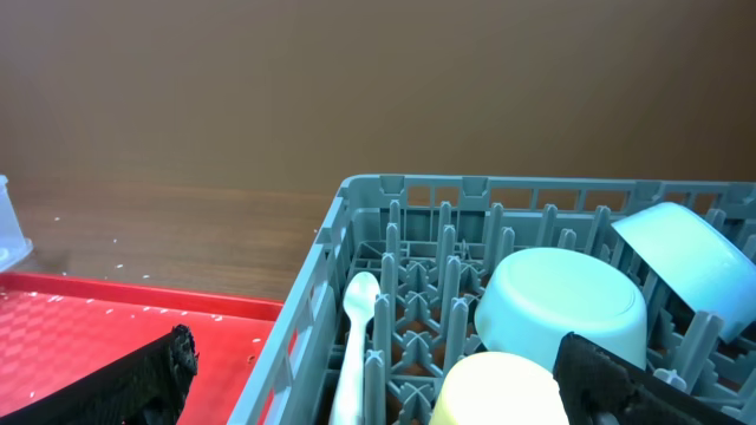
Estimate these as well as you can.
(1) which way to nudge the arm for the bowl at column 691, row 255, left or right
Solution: Right, as far as I can tell.
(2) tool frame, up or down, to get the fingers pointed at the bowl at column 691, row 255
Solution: You'd move down.
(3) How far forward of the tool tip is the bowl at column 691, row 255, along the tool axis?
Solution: Looks like 16.5 centimeters.
